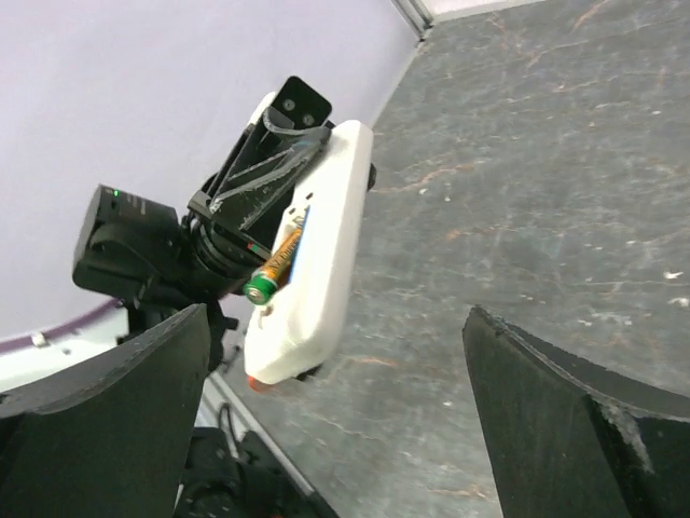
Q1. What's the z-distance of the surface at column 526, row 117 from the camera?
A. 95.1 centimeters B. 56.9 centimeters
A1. B.

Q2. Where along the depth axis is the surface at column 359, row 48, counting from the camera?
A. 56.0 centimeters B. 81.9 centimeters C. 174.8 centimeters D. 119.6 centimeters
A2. B.

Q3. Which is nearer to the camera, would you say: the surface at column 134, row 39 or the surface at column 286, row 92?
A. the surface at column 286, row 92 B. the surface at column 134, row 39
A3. A.

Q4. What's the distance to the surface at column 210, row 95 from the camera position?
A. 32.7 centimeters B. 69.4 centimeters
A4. B.

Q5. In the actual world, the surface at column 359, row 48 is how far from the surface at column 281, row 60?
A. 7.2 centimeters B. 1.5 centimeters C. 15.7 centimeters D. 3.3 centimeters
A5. C.

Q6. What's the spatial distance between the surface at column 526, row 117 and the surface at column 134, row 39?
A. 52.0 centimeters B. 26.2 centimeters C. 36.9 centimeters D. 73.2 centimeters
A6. A.

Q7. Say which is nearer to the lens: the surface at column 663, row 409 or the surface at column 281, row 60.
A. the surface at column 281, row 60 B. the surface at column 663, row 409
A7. B.

